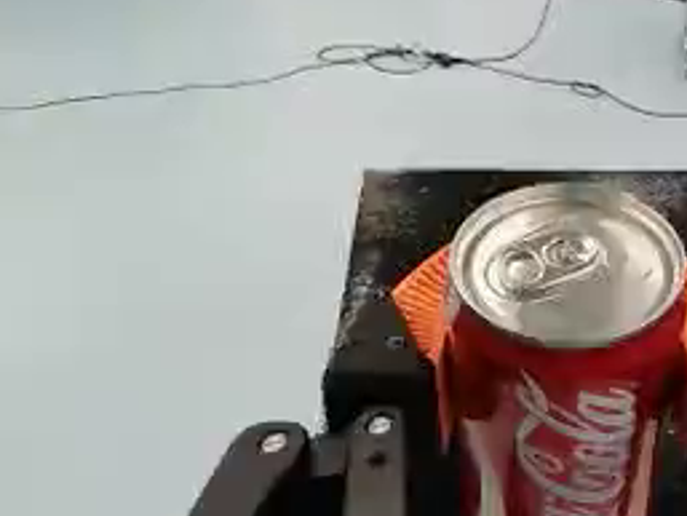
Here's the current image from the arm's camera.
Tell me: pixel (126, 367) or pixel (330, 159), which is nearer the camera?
Pixel (126, 367).
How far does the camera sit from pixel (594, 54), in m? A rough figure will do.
2.8 m.
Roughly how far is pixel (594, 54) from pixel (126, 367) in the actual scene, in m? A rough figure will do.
2.3 m.
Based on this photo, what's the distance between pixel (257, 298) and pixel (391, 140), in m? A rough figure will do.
0.8 m.
